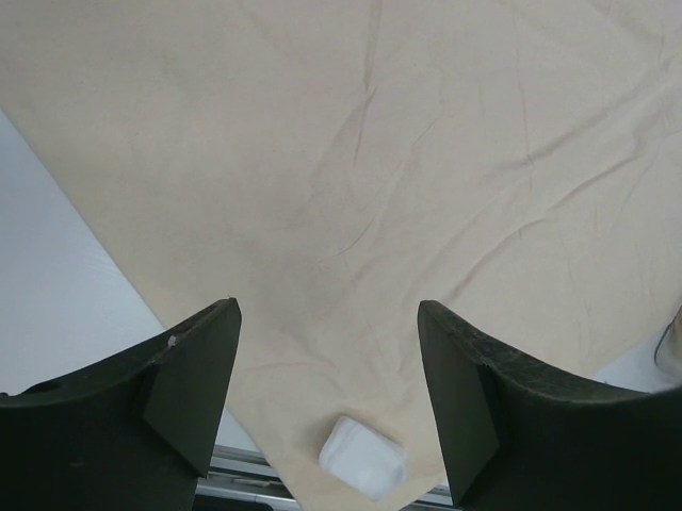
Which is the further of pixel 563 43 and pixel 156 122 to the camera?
pixel 563 43

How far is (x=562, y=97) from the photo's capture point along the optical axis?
13.98 inches

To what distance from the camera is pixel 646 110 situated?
0.376m

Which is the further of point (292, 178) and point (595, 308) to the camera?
point (595, 308)

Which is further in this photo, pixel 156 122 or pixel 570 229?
pixel 570 229

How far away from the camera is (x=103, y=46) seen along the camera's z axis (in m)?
0.274

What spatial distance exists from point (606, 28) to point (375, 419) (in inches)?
15.72

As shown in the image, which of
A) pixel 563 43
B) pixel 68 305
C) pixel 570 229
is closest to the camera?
pixel 68 305

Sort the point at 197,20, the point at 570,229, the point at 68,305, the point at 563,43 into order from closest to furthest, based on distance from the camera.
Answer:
the point at 197,20
the point at 68,305
the point at 563,43
the point at 570,229

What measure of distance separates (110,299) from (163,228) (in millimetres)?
69

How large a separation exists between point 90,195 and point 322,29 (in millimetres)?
205

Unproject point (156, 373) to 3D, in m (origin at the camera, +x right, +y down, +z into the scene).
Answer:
(-0.038, 0.022, 0.083)

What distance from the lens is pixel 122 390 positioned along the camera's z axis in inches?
2.86

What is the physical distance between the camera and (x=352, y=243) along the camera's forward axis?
13.60 inches

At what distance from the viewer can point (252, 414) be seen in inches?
14.35

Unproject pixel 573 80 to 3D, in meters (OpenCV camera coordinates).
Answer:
(0.197, -0.155, 0.353)

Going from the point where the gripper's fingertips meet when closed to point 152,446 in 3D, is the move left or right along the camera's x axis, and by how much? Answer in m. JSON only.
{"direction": "left", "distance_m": 0.032}

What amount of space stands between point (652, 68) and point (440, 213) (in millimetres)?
232

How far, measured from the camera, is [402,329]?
375 mm

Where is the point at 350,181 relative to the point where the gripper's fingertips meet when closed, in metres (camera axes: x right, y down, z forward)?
(0.011, -0.080, 0.183)

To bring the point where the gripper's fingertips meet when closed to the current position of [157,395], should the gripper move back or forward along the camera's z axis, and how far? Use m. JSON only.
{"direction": "back", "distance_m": 0.066}

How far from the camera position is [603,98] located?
36.4 cm

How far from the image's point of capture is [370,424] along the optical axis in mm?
395

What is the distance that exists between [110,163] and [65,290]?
101 millimetres

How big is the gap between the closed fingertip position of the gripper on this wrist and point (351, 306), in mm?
211

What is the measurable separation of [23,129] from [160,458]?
0.953 ft

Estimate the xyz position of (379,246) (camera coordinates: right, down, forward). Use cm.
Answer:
(3.0, -1.3, 35.1)
